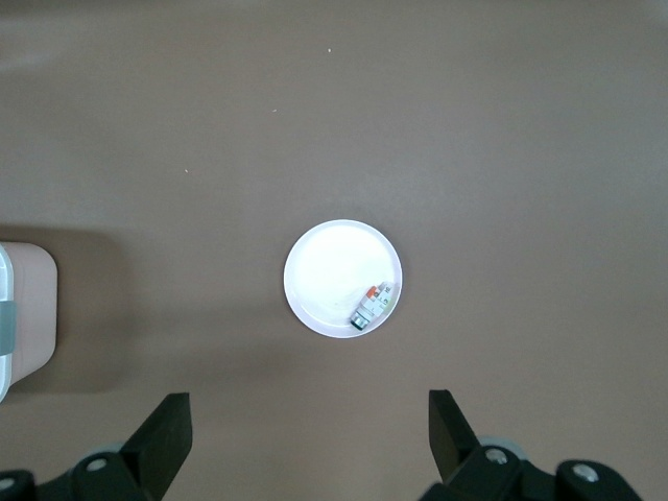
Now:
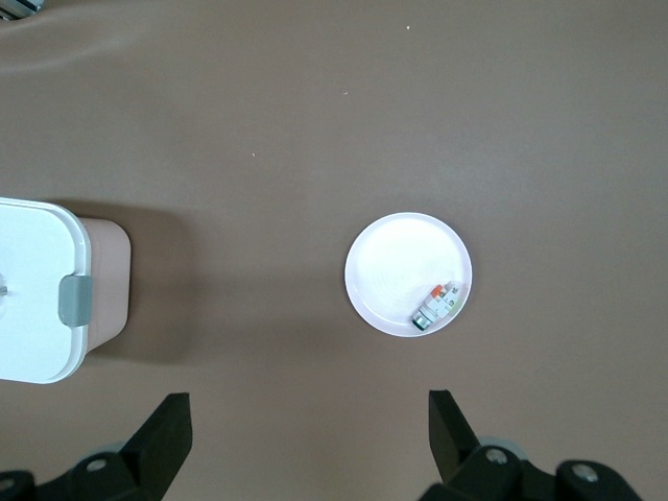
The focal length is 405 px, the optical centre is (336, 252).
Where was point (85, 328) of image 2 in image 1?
[8, 357]
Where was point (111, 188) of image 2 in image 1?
[32, 210]
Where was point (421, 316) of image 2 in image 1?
[358, 317]
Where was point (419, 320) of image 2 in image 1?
[357, 321]
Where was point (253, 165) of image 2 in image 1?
[186, 181]
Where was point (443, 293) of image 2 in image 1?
[377, 293]
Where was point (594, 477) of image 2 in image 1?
on the gripper
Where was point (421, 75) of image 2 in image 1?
[343, 94]
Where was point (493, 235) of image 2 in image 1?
[418, 237]
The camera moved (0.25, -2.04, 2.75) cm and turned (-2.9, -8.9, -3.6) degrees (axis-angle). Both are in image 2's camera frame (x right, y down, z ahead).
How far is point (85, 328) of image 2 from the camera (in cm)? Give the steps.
Match in image 1: (8, 357)
Lens distortion: small
Corrected for the turn = (8, 357) rotated by (2.9, 8.9, 3.6) degrees = (99, 309)
Shift in y = 309 - 328 = -19 px
Pixels from centre = 309 - 252 = 57 px
Depth = (focal length * move down - pixels from centre * move ahead) / shift = (405 * (-2.04) - 57 * 2.75) / (-19) = (-826.2 - 156.75) / (-19) = -982.95 / (-19) = 51.7 cm
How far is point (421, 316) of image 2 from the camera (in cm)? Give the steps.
Match in image 1: (358, 317)
Lens distortion: small
Corrected for the turn = (358, 317) rotated by (2.9, 8.9, 3.6) degrees = (418, 300)
Shift in y = 300 - 316 = -16 px
Pixels from centre = 300 - 252 = 48 px
Depth = (focal length * move down - pixels from centre * move ahead) / shift = (405 * (-2.04) - 48 * 2.75) / (-16) = (-826.2 - 132) / (-16) = -958.2 / (-16) = 59.9 cm
